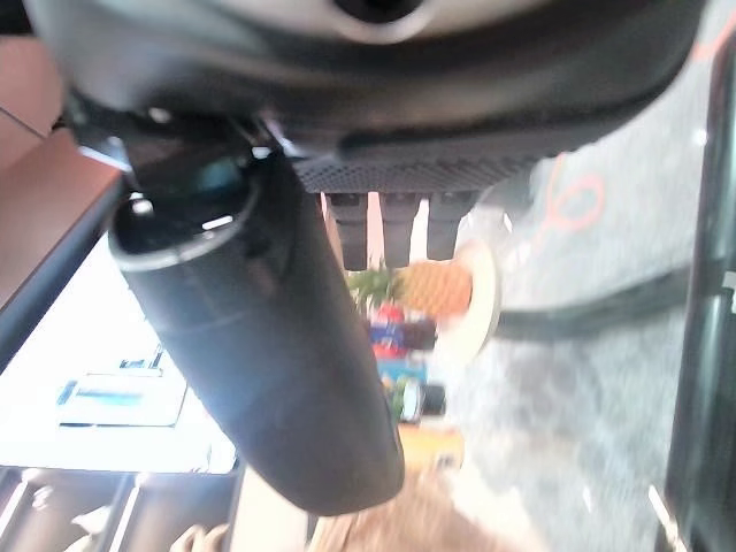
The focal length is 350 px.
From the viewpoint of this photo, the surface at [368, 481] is 9.6 cm away.
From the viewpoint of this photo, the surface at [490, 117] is 4.9 cm away.
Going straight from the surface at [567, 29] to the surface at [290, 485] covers 10.5 cm.
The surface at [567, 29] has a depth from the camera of 4.0 cm.
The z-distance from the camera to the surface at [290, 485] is 9.0 cm.
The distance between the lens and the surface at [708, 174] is 24.0 cm.
